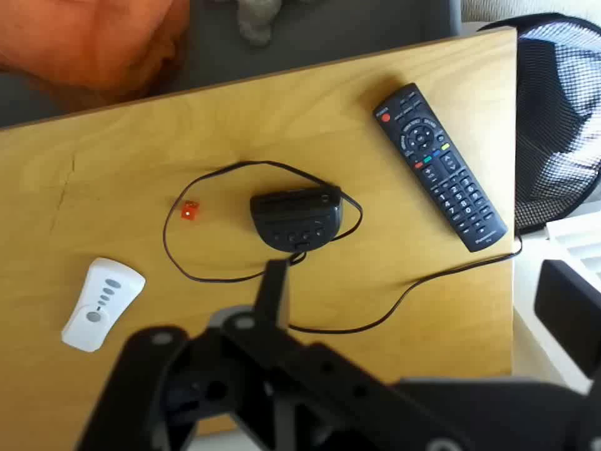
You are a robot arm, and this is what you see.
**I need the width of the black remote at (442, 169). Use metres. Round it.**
Roughly 0.05 m

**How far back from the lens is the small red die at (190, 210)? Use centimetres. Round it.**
Roughly 52 cm

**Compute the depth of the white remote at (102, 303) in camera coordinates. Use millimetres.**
Roughly 553 mm

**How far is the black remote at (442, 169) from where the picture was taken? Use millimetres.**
Roughly 508 mm

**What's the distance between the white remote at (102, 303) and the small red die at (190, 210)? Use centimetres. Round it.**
Roughly 16 cm

